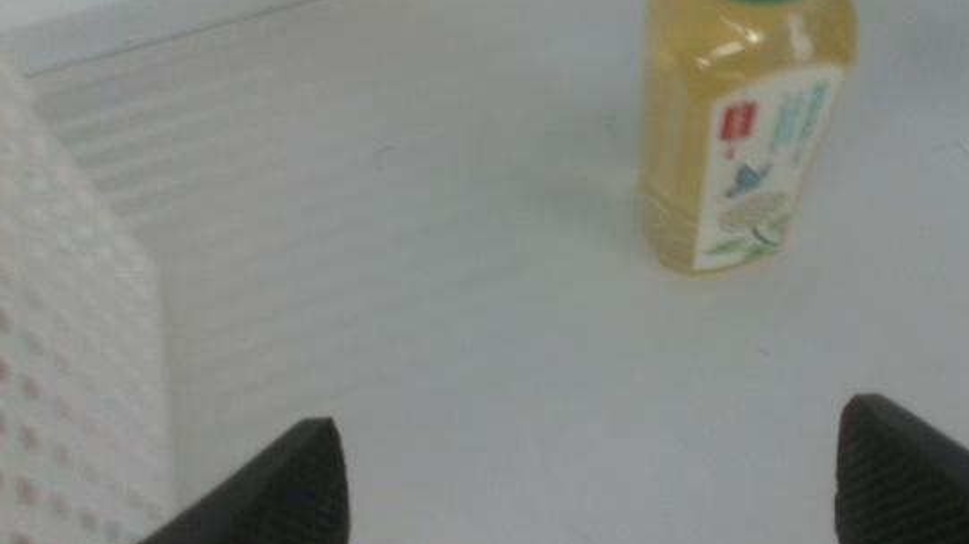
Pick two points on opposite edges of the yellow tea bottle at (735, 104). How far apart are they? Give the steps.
True size ≈ 5.9 cm
Opposite edges: (643, 102), (829, 107)
Size in the image = √((829 - 643)² + (107 - 102)²) = 186 px
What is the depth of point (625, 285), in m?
0.354
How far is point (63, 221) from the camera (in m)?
0.268
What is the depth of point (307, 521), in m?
0.102
